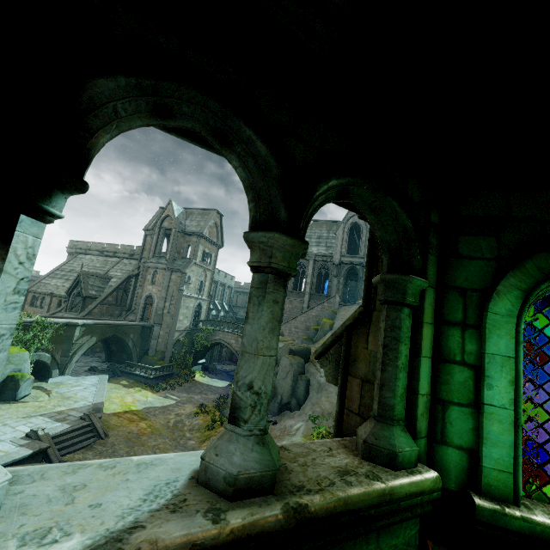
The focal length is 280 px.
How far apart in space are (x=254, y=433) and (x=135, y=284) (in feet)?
139

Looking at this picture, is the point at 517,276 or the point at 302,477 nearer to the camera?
the point at 302,477

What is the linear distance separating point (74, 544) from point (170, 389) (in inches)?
1258

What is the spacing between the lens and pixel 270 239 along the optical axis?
1.72 meters

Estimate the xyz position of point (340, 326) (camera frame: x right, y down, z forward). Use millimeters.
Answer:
(738, 583, 3086)

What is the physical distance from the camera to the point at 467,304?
2.52 m

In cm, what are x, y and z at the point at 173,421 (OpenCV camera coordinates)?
(-826, 1188, 2230)

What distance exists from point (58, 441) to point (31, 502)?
1877 centimetres

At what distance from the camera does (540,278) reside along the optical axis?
2387 mm

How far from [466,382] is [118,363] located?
3701 centimetres

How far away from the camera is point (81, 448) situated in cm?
1534

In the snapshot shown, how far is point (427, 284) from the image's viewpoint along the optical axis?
2.44 m

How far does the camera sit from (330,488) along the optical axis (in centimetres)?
173

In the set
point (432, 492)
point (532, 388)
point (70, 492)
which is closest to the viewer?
point (70, 492)

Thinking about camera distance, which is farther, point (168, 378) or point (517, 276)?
point (168, 378)

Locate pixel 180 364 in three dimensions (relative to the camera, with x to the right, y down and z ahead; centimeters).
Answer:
(-1204, 1139, 3488)

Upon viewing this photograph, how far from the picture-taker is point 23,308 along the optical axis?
3897cm

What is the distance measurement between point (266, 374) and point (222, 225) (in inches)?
1670

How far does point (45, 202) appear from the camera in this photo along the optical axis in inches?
49.8

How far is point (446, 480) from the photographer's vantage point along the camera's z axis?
7.54ft

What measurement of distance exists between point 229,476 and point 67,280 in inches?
1930

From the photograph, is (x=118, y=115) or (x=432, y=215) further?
(x=432, y=215)

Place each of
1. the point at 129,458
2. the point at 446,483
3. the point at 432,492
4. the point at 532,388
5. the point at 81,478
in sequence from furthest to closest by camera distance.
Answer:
the point at 532,388, the point at 446,483, the point at 432,492, the point at 129,458, the point at 81,478
